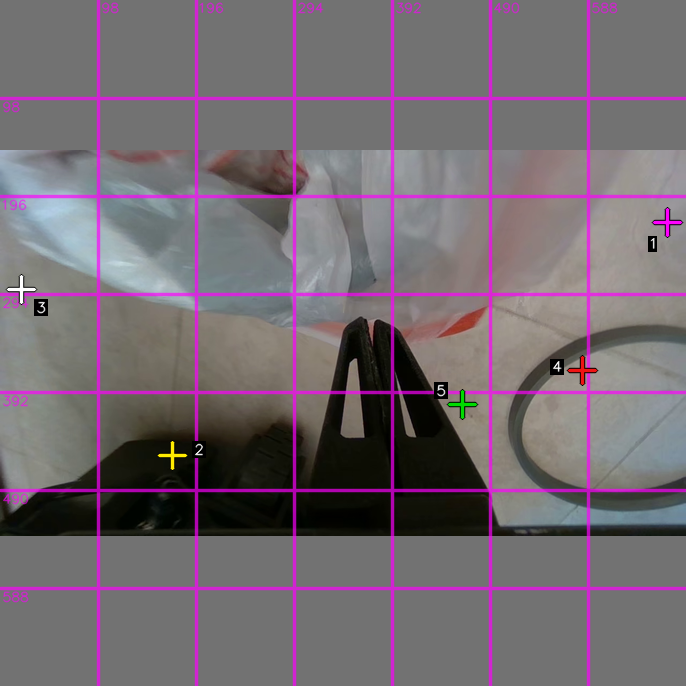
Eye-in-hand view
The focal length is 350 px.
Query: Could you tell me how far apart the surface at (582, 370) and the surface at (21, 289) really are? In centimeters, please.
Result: Straight-line distance, the surface at (582, 370) to the surface at (21, 289): 76.0 cm.
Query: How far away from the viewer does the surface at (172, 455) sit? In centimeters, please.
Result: The camera sees the surface at (172, 455) at a depth of 49.2 cm.
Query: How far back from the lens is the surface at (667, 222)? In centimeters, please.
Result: The surface at (667, 222) sits 31.0 cm from the camera.
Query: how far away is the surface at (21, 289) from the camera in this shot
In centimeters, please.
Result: The picture puts the surface at (21, 289) at a depth of 50.0 cm.
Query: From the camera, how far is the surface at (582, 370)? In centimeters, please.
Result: Judging by eye, the surface at (582, 370) is 38.8 cm from the camera.
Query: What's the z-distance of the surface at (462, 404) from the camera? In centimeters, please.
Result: The distance from the camera to the surface at (462, 404) comes out to 43.9 cm.
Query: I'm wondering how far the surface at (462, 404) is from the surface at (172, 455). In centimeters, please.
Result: Straight-line distance, the surface at (172, 455) to the surface at (462, 404): 40.9 cm.
